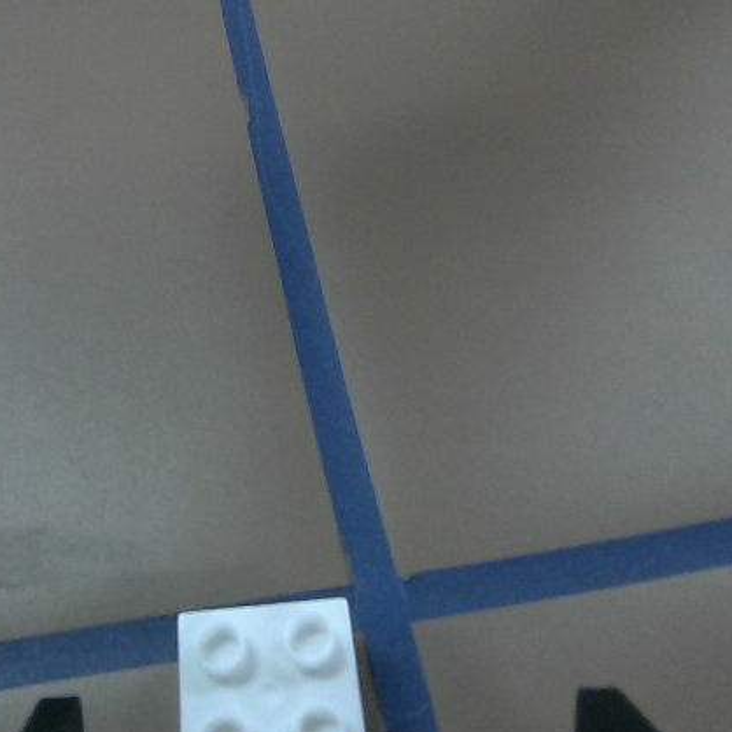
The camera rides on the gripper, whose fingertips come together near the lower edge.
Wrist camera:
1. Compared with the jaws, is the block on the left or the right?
Left.
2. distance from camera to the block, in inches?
~5.6 inches.
